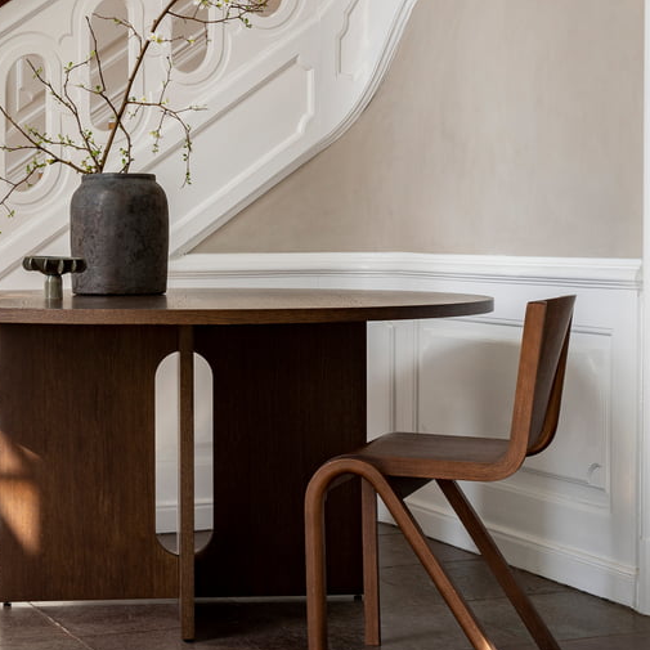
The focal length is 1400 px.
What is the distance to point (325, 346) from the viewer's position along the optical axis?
358 centimetres

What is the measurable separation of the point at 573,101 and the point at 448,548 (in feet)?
4.67

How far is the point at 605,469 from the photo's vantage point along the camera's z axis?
12.1 feet

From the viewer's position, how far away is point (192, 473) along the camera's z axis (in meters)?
3.25

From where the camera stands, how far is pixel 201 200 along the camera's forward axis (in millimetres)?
4527

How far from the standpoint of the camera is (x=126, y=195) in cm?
339

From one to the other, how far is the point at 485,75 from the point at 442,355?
0.87 metres

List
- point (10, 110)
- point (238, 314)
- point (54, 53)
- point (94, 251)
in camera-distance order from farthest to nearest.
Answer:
point (10, 110), point (54, 53), point (94, 251), point (238, 314)

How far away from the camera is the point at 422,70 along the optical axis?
4.45 meters

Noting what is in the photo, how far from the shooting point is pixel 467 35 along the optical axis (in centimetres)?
424

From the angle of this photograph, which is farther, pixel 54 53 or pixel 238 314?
pixel 54 53

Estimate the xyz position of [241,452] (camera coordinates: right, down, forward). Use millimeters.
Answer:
(-214, 327, 3600)

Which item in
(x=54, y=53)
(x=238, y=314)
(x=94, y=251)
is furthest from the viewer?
(x=54, y=53)

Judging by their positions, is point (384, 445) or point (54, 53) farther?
point (54, 53)

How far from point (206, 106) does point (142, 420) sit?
1358mm

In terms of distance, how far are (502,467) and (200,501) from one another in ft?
6.63

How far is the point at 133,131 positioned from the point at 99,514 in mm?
1438

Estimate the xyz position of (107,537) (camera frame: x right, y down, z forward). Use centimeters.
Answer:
(-55, 53, 353)

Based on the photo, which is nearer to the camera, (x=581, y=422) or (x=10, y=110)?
(x=581, y=422)

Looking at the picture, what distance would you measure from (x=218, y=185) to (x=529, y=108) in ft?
3.59

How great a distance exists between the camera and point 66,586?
3.54 meters

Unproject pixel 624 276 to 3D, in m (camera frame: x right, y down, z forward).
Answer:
(0.76, -0.12, 3.55)

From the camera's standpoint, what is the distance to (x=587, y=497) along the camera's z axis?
376 centimetres
